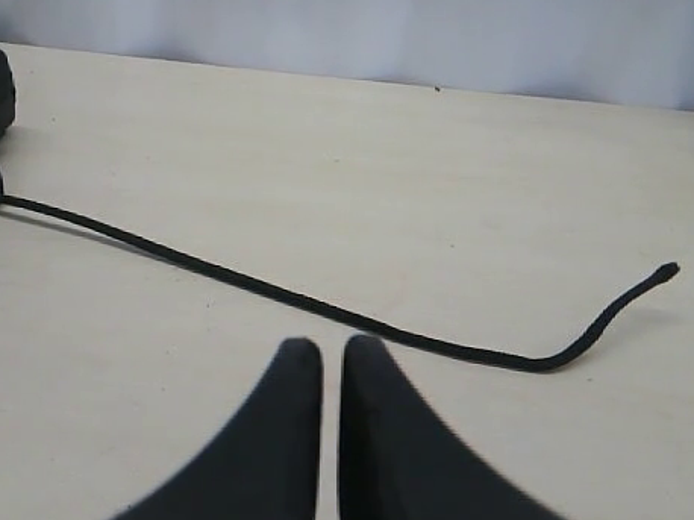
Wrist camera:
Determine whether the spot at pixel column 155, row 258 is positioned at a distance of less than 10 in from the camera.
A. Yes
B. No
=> B
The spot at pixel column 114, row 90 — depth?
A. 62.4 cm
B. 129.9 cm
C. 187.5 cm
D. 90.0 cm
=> A
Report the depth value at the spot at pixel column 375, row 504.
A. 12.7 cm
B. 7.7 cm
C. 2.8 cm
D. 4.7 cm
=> B
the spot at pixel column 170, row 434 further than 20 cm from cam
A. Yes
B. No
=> A
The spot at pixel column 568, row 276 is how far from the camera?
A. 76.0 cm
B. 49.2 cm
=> B
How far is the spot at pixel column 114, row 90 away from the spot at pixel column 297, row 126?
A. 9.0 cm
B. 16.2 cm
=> B
